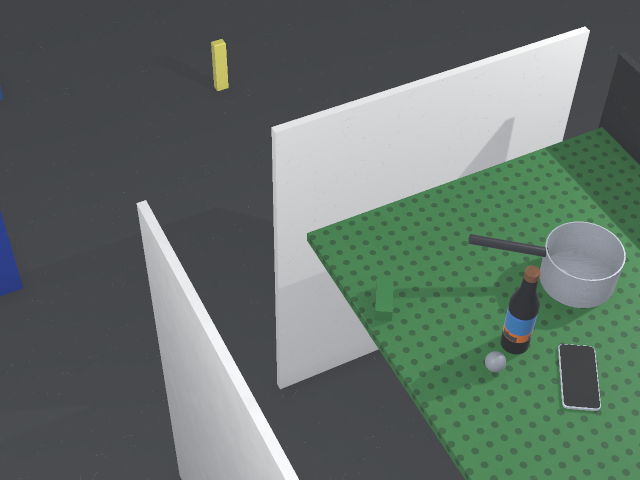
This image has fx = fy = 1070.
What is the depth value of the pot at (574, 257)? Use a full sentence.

In this image, the depth of the pot at (574, 257) is roughly 2.41 m.

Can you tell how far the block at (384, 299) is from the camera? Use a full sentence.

The distance between the lens and the block at (384, 299) is 2.28 m.

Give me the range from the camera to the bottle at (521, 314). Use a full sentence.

Measured from the camera, the bottle at (521, 314) is 2.13 m away.

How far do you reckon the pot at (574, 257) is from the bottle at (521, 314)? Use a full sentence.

The 3D distance between the pot at (574, 257) and the bottle at (521, 314) comes to 0.34 m.

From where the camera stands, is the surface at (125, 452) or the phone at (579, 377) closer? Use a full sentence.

Comparing how far the surface at (125, 452) and the phone at (579, 377) are from the camera, the nearer is the phone at (579, 377).

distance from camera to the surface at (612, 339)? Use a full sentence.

Looking through the camera, the surface at (612, 339) is about 2.26 m away.

